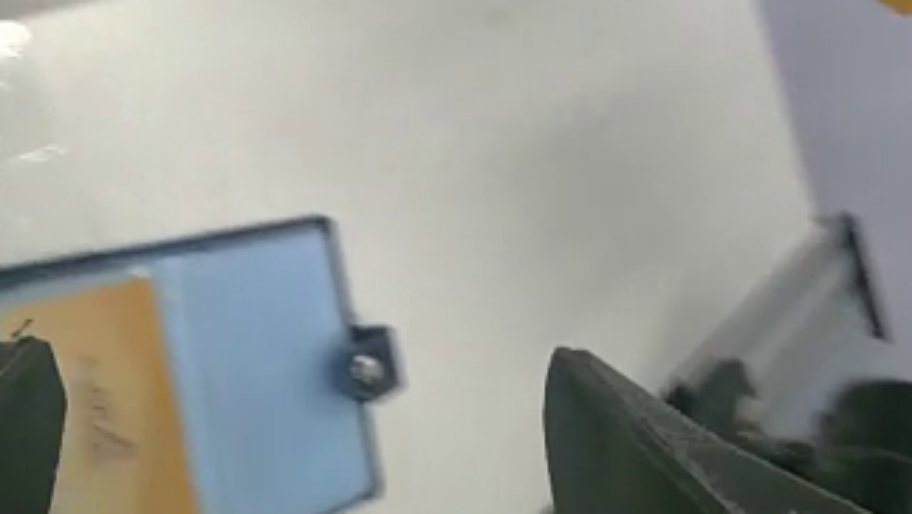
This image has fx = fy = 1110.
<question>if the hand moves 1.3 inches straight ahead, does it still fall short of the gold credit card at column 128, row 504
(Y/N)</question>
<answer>Y</answer>
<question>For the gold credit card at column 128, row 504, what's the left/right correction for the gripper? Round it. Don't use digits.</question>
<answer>two inches to the left</answer>
